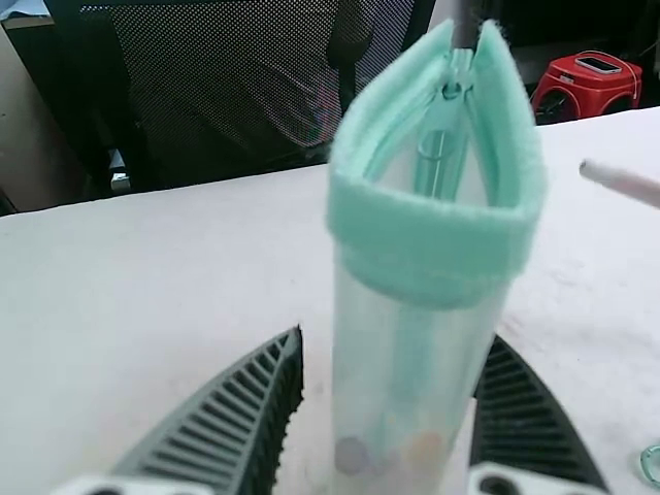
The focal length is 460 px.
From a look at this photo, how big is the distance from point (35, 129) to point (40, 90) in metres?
0.12

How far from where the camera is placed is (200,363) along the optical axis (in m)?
0.31

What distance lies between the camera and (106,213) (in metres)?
0.45

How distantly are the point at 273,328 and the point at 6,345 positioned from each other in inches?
7.42

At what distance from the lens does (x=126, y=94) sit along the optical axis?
585 mm

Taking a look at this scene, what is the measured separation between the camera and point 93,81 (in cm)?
57.0

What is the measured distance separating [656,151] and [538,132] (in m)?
0.12

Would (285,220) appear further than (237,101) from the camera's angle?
No

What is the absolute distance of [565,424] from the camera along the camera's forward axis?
8.4 centimetres

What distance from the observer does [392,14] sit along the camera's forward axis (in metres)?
0.58

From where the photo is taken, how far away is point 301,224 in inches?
16.74

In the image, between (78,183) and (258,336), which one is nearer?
(258,336)

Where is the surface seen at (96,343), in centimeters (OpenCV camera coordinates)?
(-16.3, 6.6, 32.6)

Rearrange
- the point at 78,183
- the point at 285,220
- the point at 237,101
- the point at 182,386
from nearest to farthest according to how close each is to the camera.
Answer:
the point at 182,386 < the point at 285,220 < the point at 237,101 < the point at 78,183

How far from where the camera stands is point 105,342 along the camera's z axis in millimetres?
325

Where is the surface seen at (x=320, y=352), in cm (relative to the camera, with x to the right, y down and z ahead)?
(-0.7, 6.8, 30.8)

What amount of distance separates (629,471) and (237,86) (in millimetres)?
551

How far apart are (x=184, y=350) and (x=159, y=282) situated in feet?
0.26

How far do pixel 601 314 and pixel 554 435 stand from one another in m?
0.28

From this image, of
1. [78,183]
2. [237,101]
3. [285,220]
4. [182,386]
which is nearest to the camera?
[182,386]

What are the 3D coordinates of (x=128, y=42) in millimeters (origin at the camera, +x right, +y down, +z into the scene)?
(-229, -234, 530)

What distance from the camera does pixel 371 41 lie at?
592mm
